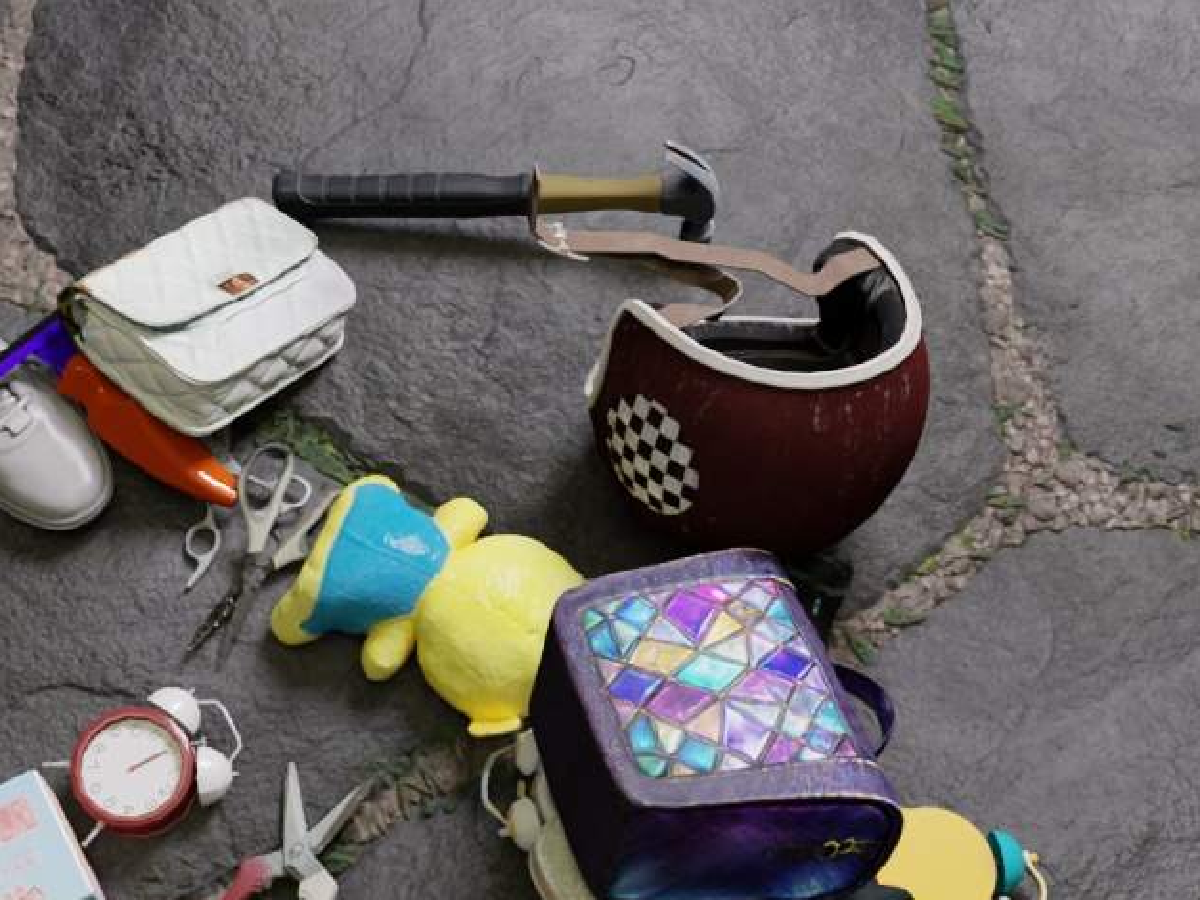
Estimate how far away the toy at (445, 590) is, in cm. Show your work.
Edge pixels: (301, 557), (536, 670)
True size across the line of sight ≈ 18.1 cm
Size in the image = √((536 - 301)² + (670 - 557)²) = 261 px
Focal length ≈ 1760 px
Depth = focal length · true size / size in the image = 1760 · 18.1 / 261 = 122.1 cm
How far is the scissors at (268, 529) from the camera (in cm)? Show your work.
Edge pixels: (309, 466), (182, 661)
True size across the line of sight ≈ 16.5 cm
Size in the image = √((309 - 182)² + (661 - 466)²) = 233 px
Depth = focal length · true size / size in the image = 1760 · 16.5 / 233 = 124.6 cm
